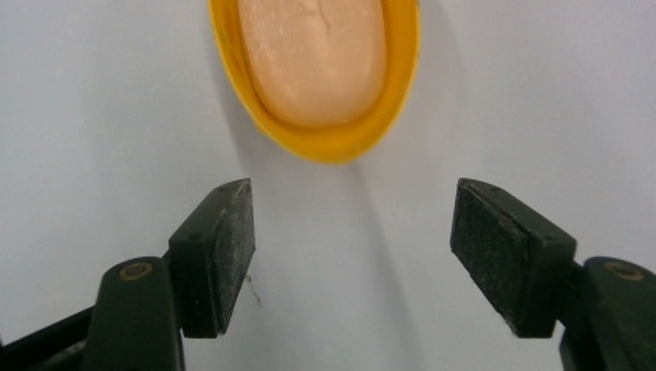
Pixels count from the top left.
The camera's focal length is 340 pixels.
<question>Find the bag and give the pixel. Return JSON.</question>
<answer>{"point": null}</answer>
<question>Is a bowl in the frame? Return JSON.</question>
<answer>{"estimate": true}</answer>
